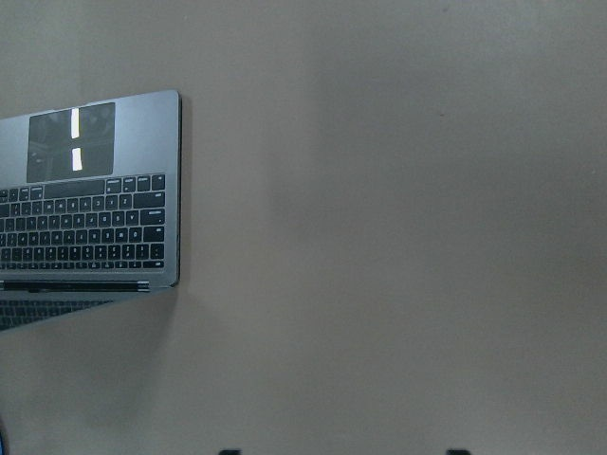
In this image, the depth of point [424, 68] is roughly 390 millimetres.
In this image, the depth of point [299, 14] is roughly 437 millimetres.
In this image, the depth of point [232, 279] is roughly 439 millimetres.
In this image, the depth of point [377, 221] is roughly 394 millimetres.
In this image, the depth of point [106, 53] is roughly 520 millimetres.
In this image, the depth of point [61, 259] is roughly 507 millimetres.
